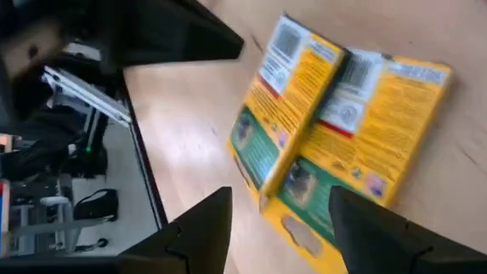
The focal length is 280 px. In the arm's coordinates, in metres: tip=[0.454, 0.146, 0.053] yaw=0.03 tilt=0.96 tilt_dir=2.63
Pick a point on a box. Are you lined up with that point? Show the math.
Box: at (358, 149)
Going straight down, the gripper lands at: (365, 191)
Error right in the picture ~ 0.004 m
Error up in the picture ~ 0.022 m
Picture right, in the arm's axes = (cos(yaw), sin(yaw)) = (cos(0.03), sin(0.03)) = (1.000, 0.030)
Picture up, in the arm's axes = (-sin(yaw), cos(yaw)) = (-0.030, 1.000)
Move = error right * picture right + error up * picture up = 0.004 * (1.000, 0.030) + 0.022 * (-0.030, 1.000) = (0.003, 0.022) m
Goal = tip + move = (0.454, 0.146) + (0.003, 0.022) = (0.457, 0.168) m
Length of the move = sqrt(0.003**2 + 0.022**2) = 0.022 m
Lined up (within 0.02 m)? 0.022 >= 0.02, so no
